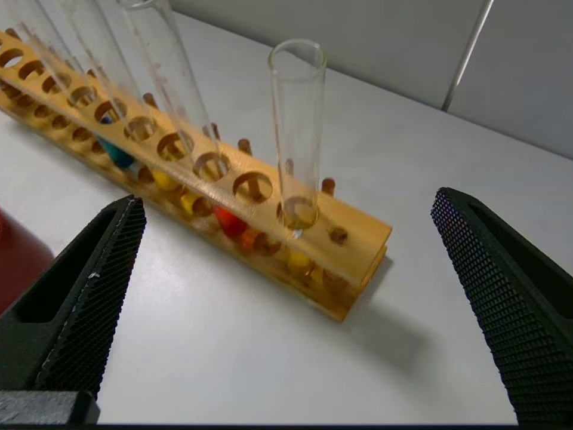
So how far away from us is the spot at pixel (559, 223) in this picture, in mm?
301 millimetres
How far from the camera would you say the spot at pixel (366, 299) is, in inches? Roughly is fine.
11 inches
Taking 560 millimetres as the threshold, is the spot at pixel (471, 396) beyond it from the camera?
no
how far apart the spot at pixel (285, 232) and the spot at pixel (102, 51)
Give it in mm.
129 millimetres
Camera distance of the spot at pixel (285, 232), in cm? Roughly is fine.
20 centimetres
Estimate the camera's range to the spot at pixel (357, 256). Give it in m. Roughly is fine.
0.20 metres
